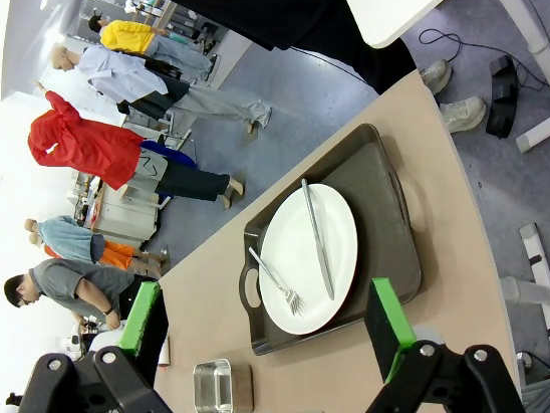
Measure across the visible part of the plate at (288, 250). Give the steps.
Actual size ~ 25.4 cm
Edge pixels: (301, 333), (315, 184)
Size in pixels = sqrt((315 - 301)**2 + (333 - 184)**2) = 150 px
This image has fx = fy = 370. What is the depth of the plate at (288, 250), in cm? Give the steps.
Depth = focal length * actual size / size in pixels = 370 * 25.4 / 150 = 62.7 cm
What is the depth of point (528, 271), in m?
0.99
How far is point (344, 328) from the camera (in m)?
0.53
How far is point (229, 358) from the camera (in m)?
0.77
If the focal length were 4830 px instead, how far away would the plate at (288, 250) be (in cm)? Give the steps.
Depth = focal length * actual size / size in pixels = 4830 * 25.4 / 150 = 817.9 cm
